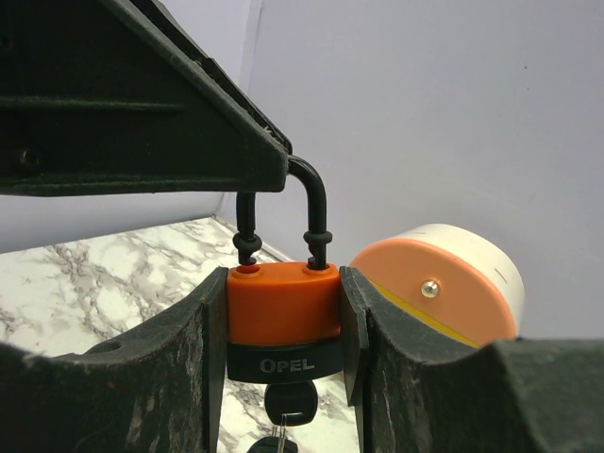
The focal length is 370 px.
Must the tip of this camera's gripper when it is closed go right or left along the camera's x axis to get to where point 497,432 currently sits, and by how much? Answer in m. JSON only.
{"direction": "right", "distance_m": 0.028}

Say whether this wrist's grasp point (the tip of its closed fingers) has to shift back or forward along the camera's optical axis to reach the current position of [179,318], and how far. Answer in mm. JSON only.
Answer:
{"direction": "back", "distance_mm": 57}

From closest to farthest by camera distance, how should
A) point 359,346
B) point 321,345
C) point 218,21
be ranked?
1. point 359,346
2. point 321,345
3. point 218,21

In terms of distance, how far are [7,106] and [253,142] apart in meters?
0.063

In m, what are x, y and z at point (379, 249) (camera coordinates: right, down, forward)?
(0.097, 0.027, 0.475)

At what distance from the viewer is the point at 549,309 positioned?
0.574 metres

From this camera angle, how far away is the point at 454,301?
429 millimetres

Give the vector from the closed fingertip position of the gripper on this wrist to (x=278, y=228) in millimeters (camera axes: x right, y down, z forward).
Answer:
(-51, -17, 719)

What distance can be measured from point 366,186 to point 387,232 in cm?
9.7

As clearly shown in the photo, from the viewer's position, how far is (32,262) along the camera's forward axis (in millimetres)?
584

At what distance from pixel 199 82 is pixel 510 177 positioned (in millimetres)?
592

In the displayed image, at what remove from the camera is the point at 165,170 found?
0.108 meters

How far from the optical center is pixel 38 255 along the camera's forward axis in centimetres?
60.6

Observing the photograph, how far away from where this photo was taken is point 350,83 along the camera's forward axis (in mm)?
704

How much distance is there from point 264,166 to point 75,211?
0.705m

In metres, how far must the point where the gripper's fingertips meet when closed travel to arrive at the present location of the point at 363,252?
0.353

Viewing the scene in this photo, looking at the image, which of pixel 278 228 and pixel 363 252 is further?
pixel 278 228

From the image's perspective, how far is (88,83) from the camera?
0.099m

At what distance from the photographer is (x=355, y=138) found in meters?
0.716

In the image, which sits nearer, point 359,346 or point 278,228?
point 359,346

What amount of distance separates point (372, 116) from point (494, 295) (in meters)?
0.408

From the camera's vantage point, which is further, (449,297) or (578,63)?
(578,63)

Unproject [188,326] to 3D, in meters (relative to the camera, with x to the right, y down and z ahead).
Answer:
(-0.027, 0.023, 0.088)

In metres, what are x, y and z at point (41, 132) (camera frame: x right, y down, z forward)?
(-0.073, -0.026, 0.102)

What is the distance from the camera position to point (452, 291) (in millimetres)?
428

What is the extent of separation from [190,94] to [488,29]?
61.1 cm

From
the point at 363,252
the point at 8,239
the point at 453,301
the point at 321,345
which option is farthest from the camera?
the point at 8,239
